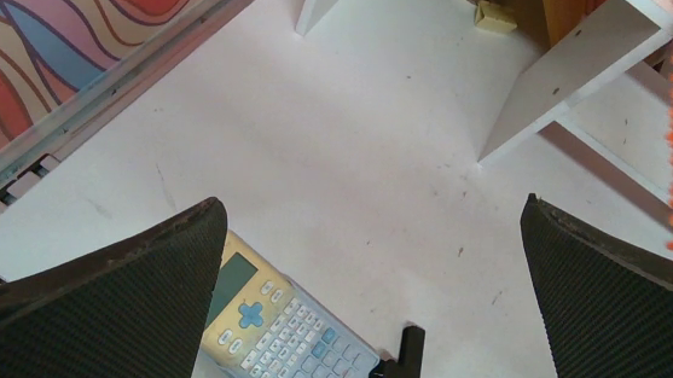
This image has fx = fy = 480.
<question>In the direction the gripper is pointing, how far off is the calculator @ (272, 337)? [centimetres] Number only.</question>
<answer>3.9</answer>
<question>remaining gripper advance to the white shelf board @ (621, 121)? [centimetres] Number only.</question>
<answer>22.7</answer>
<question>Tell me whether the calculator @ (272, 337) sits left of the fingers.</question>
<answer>yes</answer>
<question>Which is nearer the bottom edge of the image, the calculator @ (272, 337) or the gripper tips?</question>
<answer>the calculator @ (272, 337)</answer>
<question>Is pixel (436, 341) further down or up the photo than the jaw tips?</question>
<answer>down</answer>
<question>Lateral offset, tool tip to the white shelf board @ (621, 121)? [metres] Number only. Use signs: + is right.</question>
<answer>+0.234</answer>
